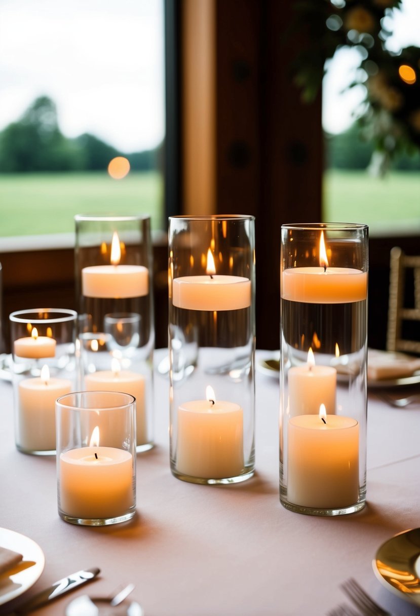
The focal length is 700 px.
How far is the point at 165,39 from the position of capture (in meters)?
2.99

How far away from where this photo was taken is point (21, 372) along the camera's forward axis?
105cm

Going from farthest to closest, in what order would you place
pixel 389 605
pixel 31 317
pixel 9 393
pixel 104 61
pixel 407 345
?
pixel 104 61 → pixel 407 345 → pixel 9 393 → pixel 31 317 → pixel 389 605

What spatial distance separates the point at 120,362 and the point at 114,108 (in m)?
2.07

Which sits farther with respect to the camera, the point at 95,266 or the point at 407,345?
the point at 407,345

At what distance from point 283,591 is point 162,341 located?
85.4 inches

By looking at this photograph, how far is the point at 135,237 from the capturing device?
3.53 ft

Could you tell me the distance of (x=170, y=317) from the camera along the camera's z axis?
0.93m

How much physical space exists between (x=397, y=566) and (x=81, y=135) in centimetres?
251

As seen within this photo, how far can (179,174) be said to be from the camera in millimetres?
3107

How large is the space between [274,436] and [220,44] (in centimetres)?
222

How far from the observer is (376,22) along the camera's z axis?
2.74 metres

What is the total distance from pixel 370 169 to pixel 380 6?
2.69 feet

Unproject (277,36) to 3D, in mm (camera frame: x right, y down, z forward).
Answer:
(295, -1181, 3051)

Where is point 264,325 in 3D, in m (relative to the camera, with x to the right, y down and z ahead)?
(0.25, 0.08, 3.19)

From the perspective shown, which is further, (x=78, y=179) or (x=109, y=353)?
(x=78, y=179)

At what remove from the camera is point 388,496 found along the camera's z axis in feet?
2.84

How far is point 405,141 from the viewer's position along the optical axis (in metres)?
3.00

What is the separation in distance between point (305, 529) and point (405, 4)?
2.81 metres

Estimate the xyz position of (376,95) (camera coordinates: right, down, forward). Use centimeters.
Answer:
(67, -85, 281)

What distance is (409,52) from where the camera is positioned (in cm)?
281

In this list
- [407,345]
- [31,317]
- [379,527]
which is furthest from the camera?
[407,345]

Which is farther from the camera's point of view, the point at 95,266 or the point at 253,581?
the point at 95,266
